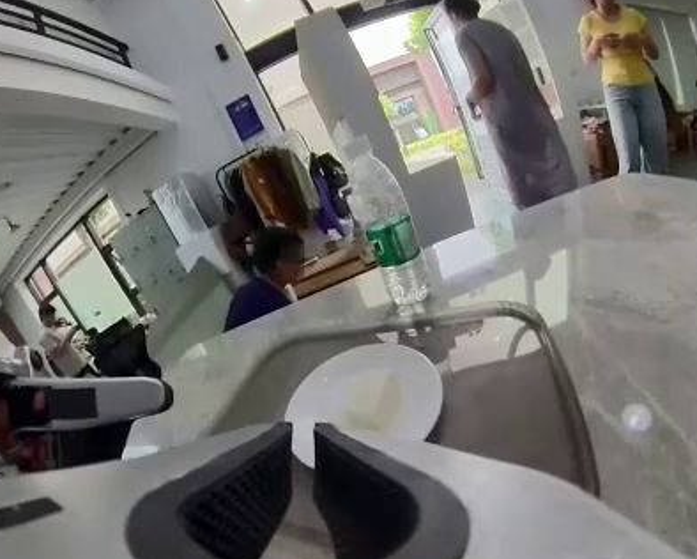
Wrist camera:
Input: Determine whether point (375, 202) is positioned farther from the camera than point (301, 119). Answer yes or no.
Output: no
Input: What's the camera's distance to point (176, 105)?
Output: 2.43 meters
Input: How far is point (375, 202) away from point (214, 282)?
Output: 2.70 meters
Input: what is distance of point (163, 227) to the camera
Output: 2.52 meters
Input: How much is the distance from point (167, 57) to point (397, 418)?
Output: 4.04 meters
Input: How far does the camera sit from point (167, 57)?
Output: 2.21 meters
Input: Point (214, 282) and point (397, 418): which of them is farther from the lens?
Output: point (214, 282)
